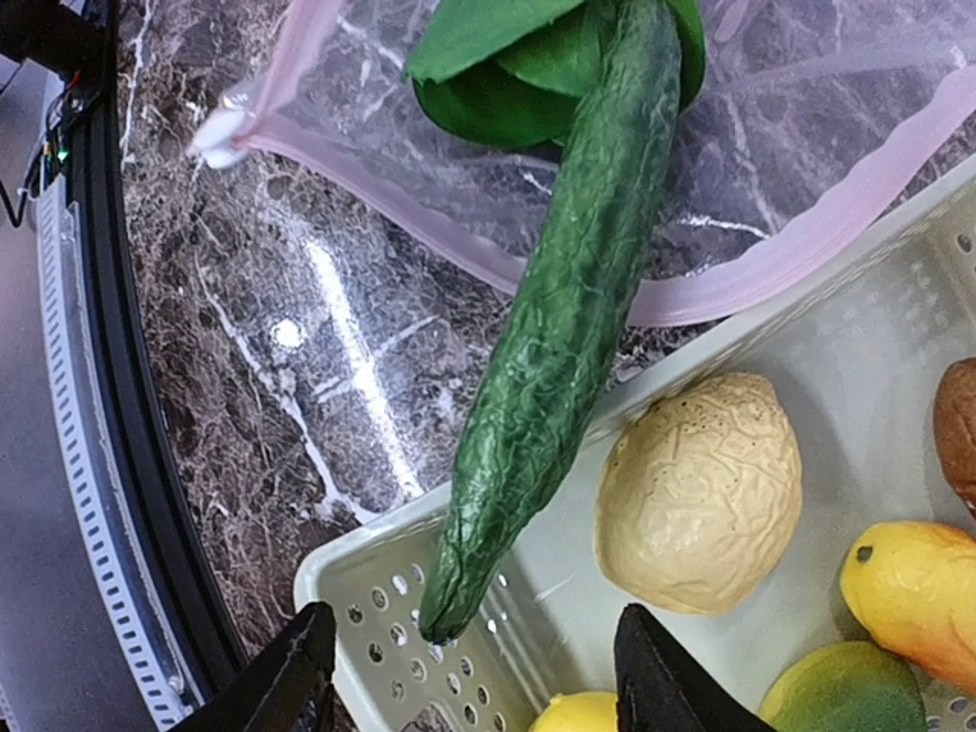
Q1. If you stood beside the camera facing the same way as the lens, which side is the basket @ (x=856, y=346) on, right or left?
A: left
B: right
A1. B: right

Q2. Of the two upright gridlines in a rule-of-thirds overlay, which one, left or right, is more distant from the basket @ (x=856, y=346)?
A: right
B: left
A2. B: left

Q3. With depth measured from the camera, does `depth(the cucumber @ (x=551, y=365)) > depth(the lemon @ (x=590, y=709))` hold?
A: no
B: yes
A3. A: no

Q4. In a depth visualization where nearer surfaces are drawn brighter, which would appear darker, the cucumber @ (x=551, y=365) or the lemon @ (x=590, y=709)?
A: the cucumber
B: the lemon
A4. B: the lemon

